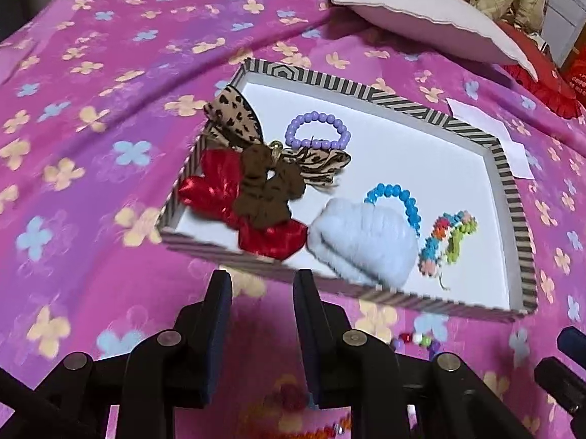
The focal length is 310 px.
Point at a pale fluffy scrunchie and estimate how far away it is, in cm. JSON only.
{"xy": [369, 244], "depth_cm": 20.8}
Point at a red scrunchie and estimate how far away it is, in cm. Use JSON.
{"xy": [211, 193], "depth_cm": 23.0}
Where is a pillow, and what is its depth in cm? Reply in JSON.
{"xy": [409, 7], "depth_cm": 38.0}
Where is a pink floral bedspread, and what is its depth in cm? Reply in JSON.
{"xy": [53, 154], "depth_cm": 26.1}
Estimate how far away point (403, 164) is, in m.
0.309
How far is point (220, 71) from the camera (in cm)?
36.5
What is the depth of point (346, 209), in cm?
22.6
